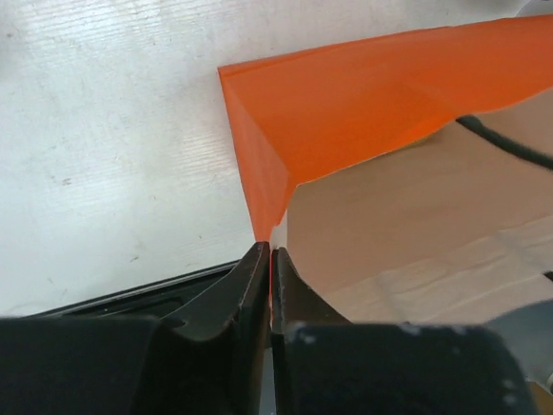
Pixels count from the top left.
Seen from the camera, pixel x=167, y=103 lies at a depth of 35.9 cm.
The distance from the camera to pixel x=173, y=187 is 39.3 cm.
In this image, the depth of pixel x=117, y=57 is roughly 33.4 cm.
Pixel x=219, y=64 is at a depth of 35.4 cm.
